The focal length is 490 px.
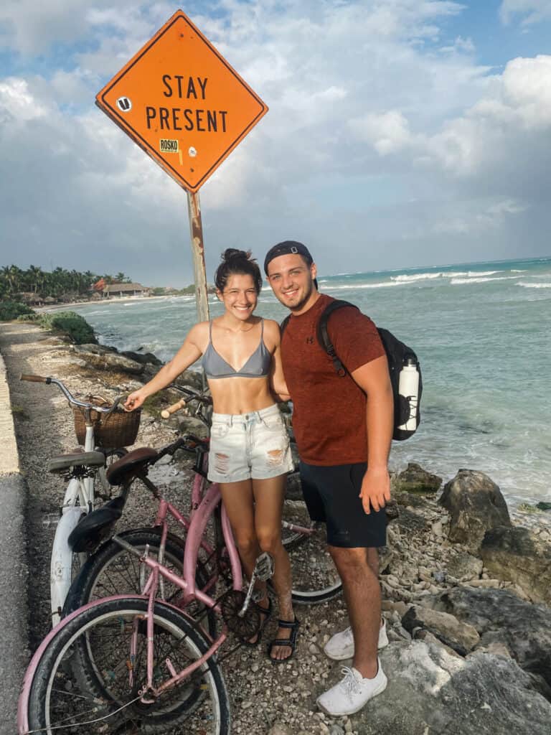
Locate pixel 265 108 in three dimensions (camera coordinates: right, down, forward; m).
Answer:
(-0.06, -1.58, 2.96)

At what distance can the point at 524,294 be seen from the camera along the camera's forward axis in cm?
3203

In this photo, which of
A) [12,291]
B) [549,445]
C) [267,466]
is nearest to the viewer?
[267,466]

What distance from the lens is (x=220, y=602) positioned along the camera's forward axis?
8.34 ft

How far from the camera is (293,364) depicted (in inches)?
96.2

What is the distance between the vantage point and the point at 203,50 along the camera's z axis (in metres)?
2.75

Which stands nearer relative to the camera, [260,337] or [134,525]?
[260,337]

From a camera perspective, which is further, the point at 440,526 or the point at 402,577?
the point at 440,526

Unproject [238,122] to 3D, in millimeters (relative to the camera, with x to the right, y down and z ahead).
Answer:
(-220, -1459, 2900)

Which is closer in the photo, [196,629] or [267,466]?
[196,629]

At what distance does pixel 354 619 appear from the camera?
2.42 m

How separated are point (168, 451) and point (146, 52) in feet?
7.12

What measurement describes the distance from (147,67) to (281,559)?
2828 mm

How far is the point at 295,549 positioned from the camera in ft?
12.2

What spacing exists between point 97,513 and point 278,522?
957mm

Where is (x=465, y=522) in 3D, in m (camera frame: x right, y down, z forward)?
(2.03, 1.65, 5.21)

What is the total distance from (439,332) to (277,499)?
1913 cm

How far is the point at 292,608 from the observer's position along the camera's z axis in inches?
117

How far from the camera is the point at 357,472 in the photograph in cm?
236

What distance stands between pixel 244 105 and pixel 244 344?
146 centimetres

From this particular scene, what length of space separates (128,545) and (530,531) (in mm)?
4447

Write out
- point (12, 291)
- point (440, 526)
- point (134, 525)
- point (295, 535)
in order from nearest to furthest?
point (295, 535)
point (134, 525)
point (440, 526)
point (12, 291)

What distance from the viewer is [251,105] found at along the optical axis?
9.58 feet
